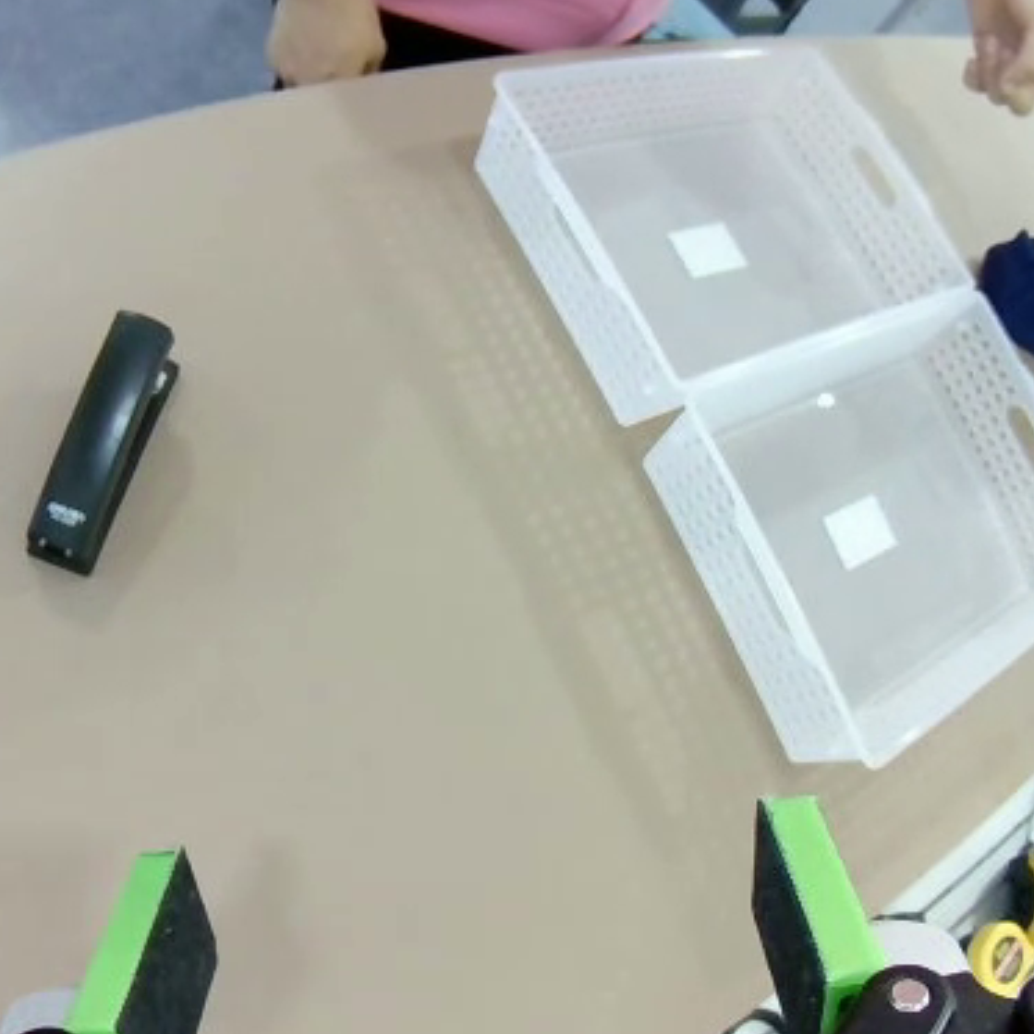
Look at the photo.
1. Roughly how long would you say the black stapler is?
1. 4.7 inches 2. 8.3 inches 3. 14.6 inches 4. 25.9 inches
1
